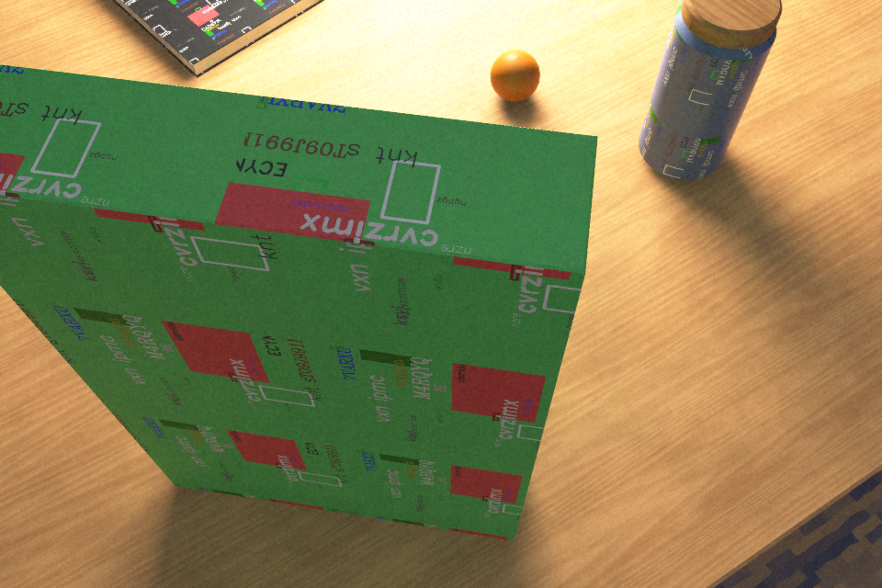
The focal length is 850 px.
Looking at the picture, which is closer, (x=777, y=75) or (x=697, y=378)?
(x=697, y=378)

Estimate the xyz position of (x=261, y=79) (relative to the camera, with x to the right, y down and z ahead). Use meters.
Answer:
(-0.148, -0.177, 0.699)

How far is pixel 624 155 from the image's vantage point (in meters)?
0.656

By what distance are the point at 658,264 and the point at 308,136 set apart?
0.388 metres

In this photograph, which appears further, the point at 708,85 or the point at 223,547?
the point at 708,85

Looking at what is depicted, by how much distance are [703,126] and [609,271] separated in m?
0.118

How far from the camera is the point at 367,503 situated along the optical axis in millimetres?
487

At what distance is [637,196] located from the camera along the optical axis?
25.05 inches

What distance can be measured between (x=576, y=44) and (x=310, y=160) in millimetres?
505

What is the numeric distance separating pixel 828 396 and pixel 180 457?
1.332 feet

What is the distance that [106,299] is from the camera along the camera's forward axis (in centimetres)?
31.4

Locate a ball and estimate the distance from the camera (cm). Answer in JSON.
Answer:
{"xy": [514, 75], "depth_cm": 65.3}

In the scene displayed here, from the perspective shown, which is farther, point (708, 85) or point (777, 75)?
point (777, 75)

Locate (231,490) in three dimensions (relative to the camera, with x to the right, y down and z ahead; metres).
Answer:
(-0.126, 0.118, 0.511)

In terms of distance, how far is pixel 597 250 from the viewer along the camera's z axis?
0.612 m

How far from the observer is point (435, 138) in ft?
0.893

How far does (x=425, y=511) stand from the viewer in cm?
48.3

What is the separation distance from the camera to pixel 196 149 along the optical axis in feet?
0.887
